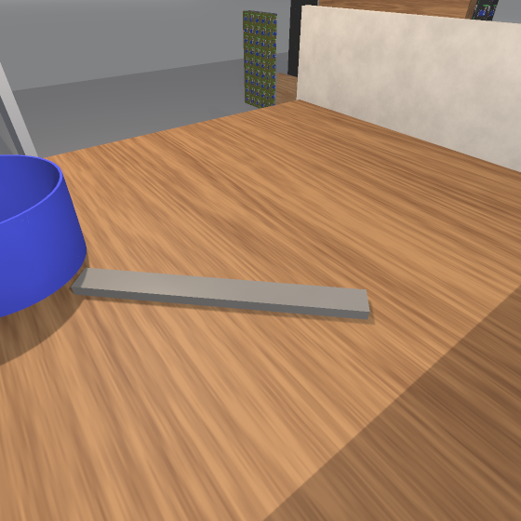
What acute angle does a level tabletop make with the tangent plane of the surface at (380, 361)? 0 deg
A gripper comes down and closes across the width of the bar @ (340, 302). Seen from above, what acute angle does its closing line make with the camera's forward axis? 7 deg
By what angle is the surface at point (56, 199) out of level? 90 deg
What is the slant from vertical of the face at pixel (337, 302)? 90 deg
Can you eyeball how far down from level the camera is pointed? 39 deg
